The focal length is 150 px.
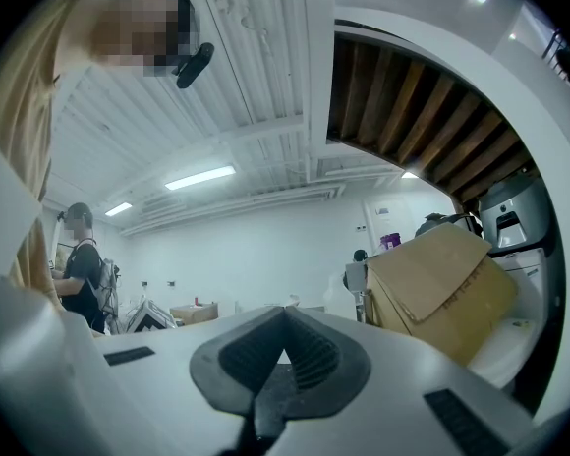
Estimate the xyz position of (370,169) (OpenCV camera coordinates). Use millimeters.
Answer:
(1595, -1101, 2438)

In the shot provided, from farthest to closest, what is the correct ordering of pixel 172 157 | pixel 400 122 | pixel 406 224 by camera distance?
pixel 406 224
pixel 172 157
pixel 400 122

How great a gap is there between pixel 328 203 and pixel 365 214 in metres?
0.809

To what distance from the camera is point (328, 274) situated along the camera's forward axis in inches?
104.68

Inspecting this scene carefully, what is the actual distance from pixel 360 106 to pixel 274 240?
2554 millimetres

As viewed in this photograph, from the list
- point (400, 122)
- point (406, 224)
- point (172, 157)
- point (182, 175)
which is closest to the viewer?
point (400, 122)

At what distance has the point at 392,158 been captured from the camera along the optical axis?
1613 millimetres

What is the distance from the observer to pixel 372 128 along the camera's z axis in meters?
1.436

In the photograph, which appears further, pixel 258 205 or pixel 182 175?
pixel 258 205

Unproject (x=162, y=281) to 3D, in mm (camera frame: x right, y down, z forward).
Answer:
(-3113, 1335, 3018)

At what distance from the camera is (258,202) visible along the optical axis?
2.927 m

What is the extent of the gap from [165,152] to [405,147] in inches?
131.12

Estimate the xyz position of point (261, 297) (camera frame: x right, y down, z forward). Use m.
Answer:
(-0.449, 1.334, 2.674)

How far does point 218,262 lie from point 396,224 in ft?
12.867

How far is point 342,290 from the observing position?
334 millimetres

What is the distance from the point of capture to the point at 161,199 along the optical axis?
268.0 cm

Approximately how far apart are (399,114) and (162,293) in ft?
17.802

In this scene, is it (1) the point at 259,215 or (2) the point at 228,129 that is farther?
(1) the point at 259,215

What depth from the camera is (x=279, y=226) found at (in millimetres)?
3038

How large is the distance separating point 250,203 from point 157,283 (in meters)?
3.232

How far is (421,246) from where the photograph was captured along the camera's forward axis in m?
0.451

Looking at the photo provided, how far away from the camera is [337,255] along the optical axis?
2740 millimetres

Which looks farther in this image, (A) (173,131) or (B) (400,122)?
(A) (173,131)
